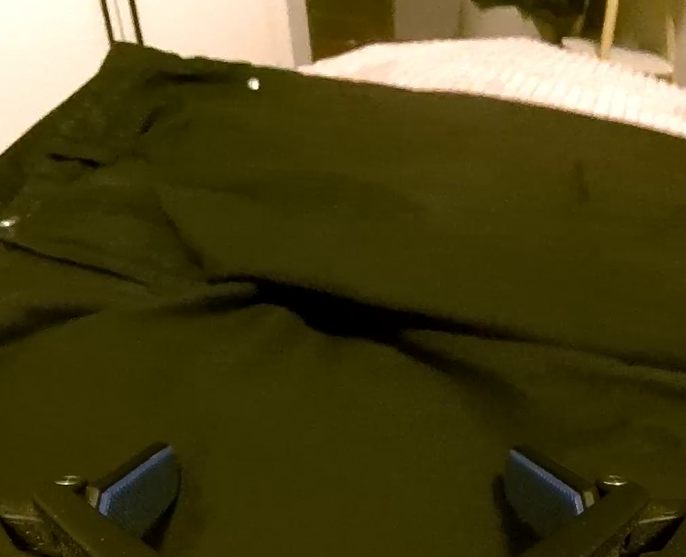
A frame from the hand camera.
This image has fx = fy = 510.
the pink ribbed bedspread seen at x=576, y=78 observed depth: 42.1cm
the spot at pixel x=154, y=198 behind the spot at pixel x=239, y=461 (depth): 10.6cm
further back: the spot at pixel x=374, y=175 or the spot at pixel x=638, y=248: the spot at pixel x=374, y=175
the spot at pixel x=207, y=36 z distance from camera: 114.7cm
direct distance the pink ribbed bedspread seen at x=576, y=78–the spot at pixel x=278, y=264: 37.4cm
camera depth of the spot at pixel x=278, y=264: 21.1cm
